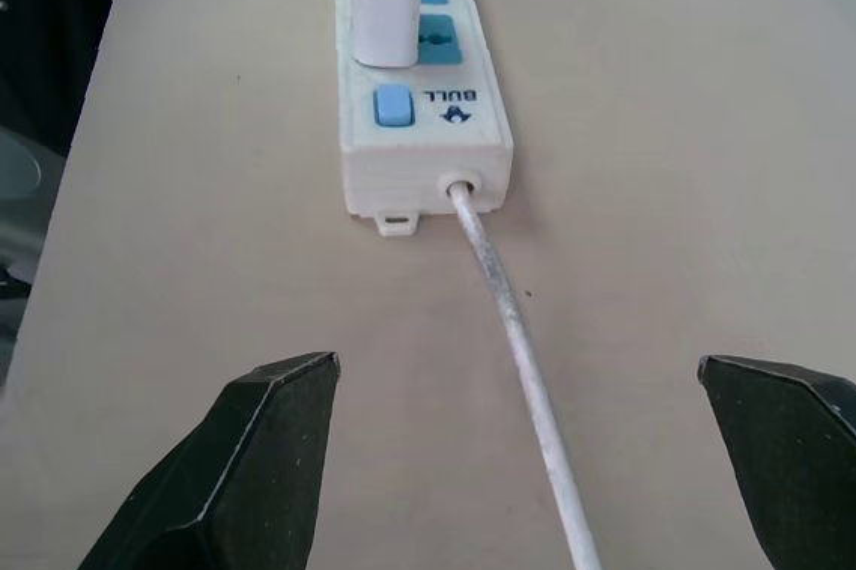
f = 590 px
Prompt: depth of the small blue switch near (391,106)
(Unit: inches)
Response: Somewhere near 7.3 inches.

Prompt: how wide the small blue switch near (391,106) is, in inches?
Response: 0.5 inches

